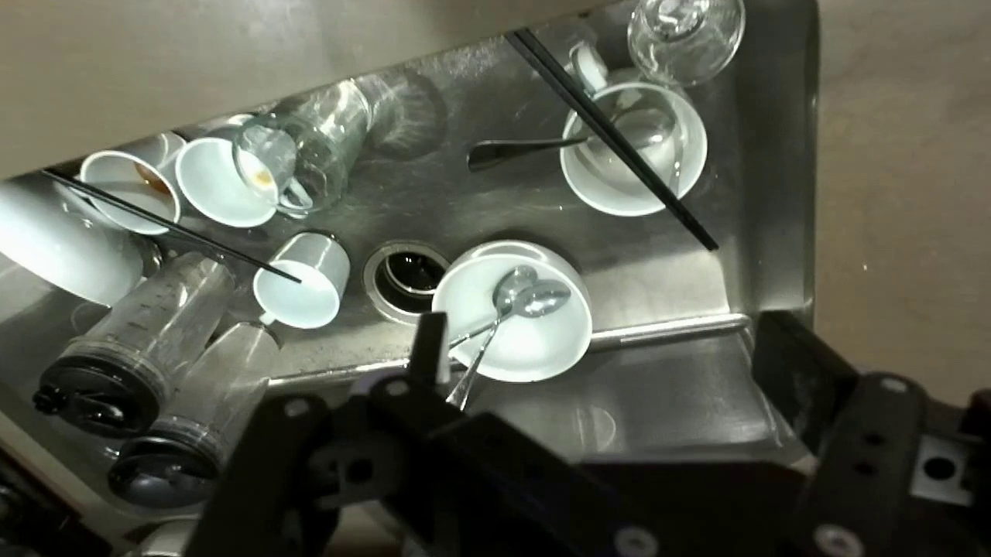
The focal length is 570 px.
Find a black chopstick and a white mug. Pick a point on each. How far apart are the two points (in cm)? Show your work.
Black chopstick: at (201, 239), depth ≈ 53.3 cm
White mug: at (321, 259), depth ≈ 56.6 cm
Offset in the image plane ≈ 10.4 cm
Depth offset = 56.6 - 53.3 = 3.3 cm
Straight-line distance = √(offset in the image plane² + depth offset²) = √(10.4² + 3.3²) = 10.9 cm
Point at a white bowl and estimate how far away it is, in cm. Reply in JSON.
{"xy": [553, 353], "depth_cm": 59.1}
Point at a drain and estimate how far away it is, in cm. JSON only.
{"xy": [418, 272], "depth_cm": 64.2}
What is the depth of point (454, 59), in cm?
48.2
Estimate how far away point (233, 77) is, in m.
0.320
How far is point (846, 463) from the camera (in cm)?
8.7
